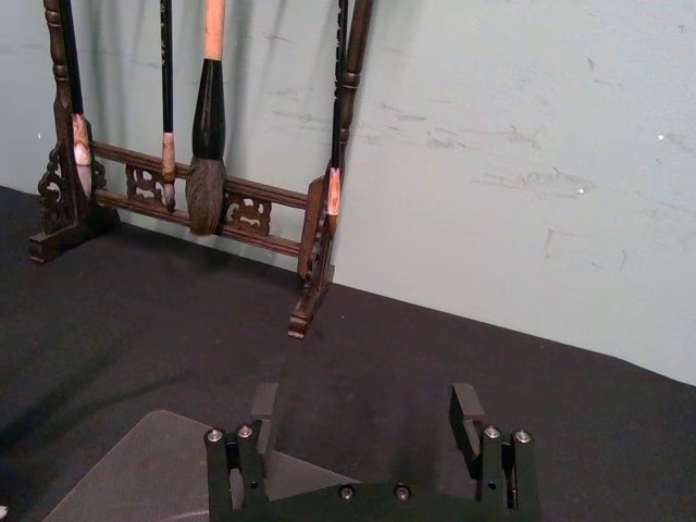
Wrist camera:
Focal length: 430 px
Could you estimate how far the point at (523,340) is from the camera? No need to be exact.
approximately 40 centimetres
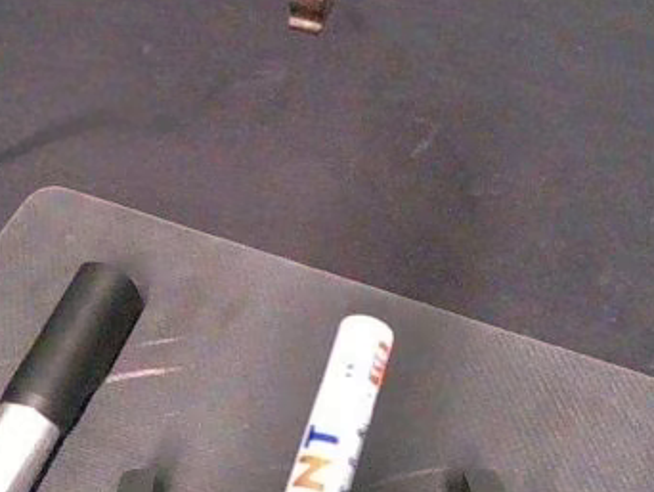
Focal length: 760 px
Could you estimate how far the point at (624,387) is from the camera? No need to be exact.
approximately 22 centimetres
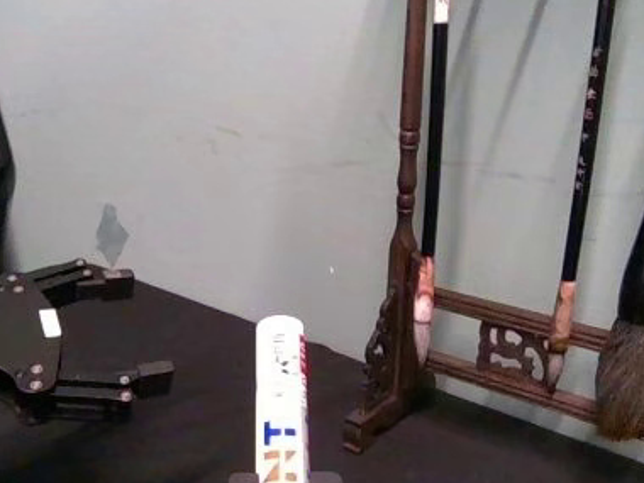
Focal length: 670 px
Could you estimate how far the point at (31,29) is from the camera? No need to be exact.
approximately 78 centimetres
